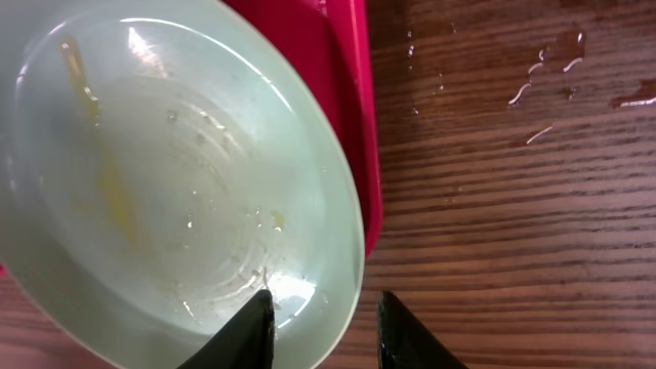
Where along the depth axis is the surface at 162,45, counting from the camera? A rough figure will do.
It's roughly 4 inches from the lens.
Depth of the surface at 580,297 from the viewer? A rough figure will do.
The camera is 5 inches from the surface at 580,297.
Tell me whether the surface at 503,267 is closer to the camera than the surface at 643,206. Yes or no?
No.
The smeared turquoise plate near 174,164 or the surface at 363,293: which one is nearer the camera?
Going with the smeared turquoise plate near 174,164.
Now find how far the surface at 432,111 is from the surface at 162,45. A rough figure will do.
Close to 4 inches.
